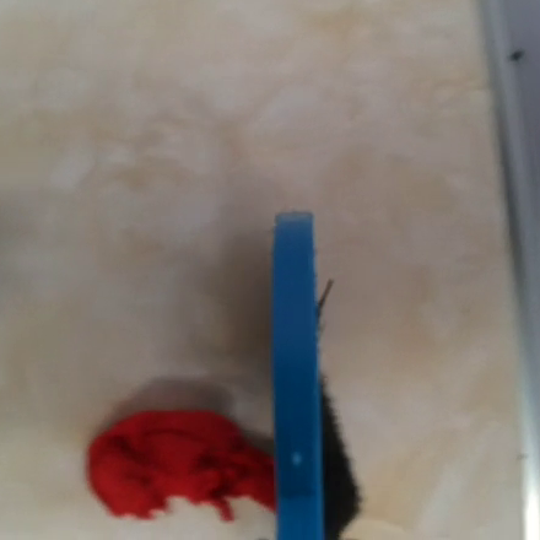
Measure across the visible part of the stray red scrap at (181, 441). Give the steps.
Physical span ~ 2.4 cm
Endpoints: (181, 410), (181, 498)
Apparent span = 498 - 410 = 88 px
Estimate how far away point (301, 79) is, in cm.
19.5
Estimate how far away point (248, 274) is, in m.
0.18
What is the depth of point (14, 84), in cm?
15.5
